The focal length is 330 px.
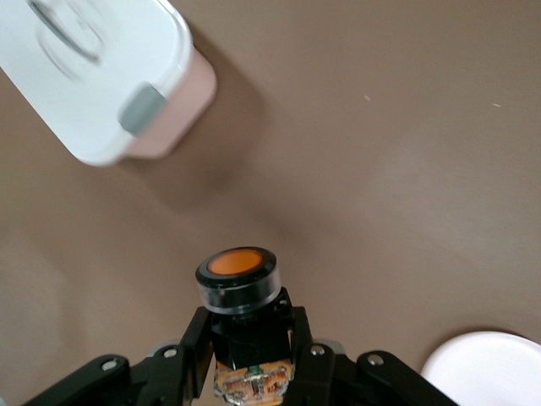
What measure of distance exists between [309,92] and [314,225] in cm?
20.5

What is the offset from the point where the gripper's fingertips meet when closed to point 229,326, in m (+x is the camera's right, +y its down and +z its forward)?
(-0.007, -0.009, -0.027)

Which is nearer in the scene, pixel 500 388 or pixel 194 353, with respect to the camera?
pixel 194 353

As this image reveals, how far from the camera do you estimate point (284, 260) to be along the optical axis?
51.5 cm

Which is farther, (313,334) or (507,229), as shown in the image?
(313,334)

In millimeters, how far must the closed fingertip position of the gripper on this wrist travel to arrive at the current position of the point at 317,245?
346

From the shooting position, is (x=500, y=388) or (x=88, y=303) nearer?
(x=500, y=388)

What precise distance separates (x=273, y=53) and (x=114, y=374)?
51.4 cm

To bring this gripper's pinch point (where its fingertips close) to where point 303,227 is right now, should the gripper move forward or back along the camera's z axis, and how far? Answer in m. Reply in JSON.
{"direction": "forward", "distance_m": 0.343}

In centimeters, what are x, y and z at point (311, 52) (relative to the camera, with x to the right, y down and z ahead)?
(6.0, -23.5, 50.3)

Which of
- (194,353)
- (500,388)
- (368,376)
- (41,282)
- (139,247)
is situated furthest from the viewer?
(41,282)

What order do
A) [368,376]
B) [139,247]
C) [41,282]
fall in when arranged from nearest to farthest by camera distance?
1. [368,376]
2. [139,247]
3. [41,282]

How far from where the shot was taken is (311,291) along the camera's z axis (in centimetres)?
50.3

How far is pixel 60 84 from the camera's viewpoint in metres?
0.450

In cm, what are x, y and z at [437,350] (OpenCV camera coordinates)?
(22.6, 20.1, 44.4)

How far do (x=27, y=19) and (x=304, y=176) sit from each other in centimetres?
45.7

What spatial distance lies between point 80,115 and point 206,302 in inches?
16.29

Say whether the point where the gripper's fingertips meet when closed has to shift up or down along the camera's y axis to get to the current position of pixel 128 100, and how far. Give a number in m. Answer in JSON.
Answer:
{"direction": "up", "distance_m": 0.192}

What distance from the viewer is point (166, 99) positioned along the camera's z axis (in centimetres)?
42.0

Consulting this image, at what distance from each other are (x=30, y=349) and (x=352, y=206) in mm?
710

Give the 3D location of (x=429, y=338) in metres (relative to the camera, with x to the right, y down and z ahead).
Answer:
(0.221, 0.189, 0.455)

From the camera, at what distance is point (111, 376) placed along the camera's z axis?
4.02 inches

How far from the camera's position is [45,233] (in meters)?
0.658

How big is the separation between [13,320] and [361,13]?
2.905ft

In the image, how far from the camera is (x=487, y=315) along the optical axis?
0.435 m

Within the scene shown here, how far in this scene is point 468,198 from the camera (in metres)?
0.441

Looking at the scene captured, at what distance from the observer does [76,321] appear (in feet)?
2.085
